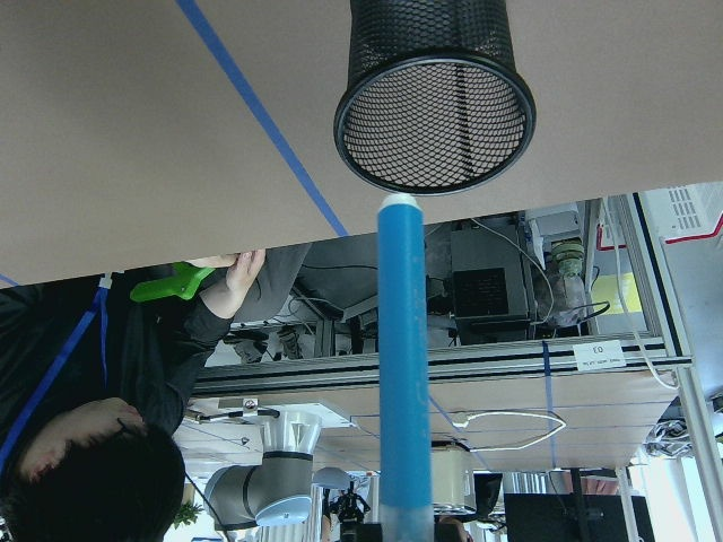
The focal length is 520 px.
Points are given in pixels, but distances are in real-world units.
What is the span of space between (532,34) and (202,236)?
341mm

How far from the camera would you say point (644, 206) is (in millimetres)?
1063

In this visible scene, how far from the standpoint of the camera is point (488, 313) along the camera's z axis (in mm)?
1484

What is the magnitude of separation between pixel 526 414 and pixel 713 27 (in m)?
1.027

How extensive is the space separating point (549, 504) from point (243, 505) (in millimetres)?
1381

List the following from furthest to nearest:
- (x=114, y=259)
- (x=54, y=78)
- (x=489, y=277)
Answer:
(x=489, y=277)
(x=114, y=259)
(x=54, y=78)

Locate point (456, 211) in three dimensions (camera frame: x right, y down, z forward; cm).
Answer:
(8.2, -5.0, 45.2)

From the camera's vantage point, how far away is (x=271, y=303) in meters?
1.116

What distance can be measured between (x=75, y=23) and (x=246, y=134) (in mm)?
123

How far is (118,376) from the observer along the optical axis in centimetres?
90.0

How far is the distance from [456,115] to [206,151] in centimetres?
20.3

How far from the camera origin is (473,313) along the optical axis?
1.498 metres

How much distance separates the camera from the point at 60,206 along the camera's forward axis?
1.528 feet

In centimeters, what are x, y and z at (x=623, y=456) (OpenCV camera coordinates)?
(84.2, 60.6, 167.7)

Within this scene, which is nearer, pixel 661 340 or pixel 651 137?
pixel 651 137

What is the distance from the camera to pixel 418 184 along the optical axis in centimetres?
27.9

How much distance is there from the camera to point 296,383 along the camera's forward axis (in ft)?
3.650

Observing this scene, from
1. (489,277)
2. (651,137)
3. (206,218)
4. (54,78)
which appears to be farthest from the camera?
(489,277)

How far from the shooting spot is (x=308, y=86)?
1.105 ft

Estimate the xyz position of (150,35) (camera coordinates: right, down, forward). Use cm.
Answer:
(-12.4, -13.8, 30.6)

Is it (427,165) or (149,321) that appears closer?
(427,165)

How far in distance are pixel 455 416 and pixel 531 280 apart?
1.736 ft

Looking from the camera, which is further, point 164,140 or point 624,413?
point 624,413
